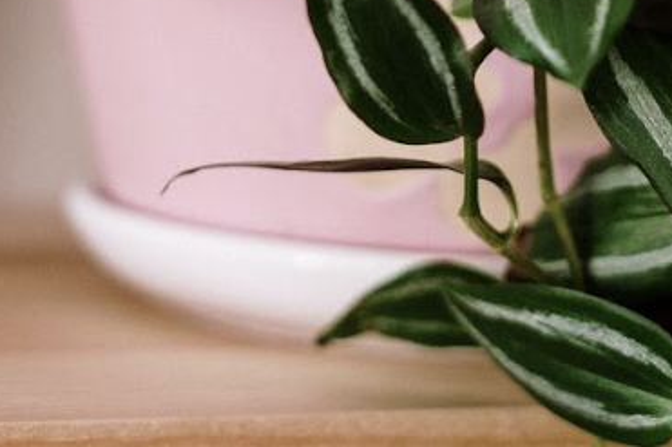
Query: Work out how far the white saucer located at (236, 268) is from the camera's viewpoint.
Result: 34.7 cm
